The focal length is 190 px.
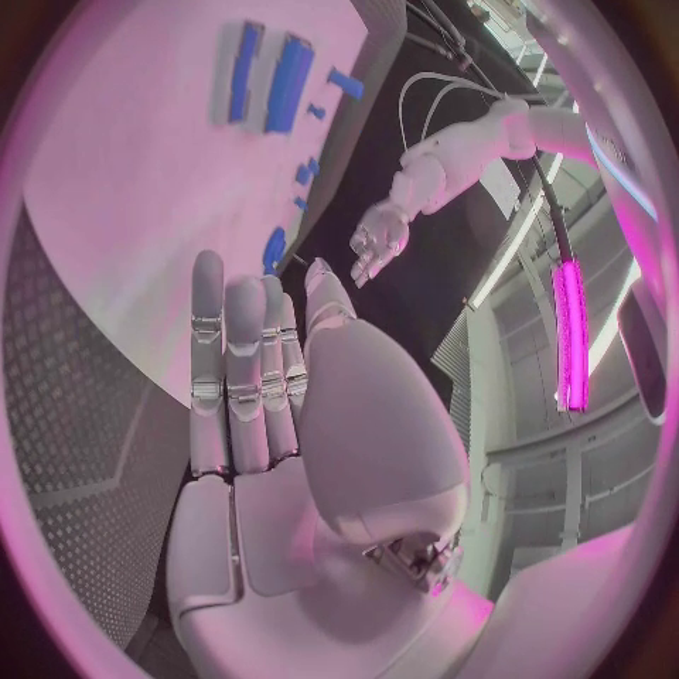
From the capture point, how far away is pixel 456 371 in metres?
1.508

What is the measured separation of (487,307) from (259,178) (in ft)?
11.070

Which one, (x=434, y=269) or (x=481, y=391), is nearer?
(x=434, y=269)

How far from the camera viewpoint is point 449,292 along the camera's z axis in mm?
1057

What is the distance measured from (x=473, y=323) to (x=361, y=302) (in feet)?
5.750

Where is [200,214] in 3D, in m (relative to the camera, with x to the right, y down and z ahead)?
(-0.095, -0.071, 0.106)

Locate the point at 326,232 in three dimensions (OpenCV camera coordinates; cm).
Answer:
(-4.0, -48.1, 102.4)

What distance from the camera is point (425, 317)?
3.797 feet

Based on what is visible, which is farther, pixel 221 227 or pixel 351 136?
pixel 351 136

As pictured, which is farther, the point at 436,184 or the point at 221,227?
the point at 436,184

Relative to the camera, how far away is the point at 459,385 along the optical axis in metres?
1.471

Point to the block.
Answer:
(289, 84)

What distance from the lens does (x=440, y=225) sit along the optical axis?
917 mm

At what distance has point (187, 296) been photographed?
0.130 metres

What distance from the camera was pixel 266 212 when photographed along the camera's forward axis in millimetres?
224

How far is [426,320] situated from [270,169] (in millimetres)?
1205

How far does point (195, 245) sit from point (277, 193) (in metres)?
0.149

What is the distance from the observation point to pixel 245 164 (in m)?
0.128
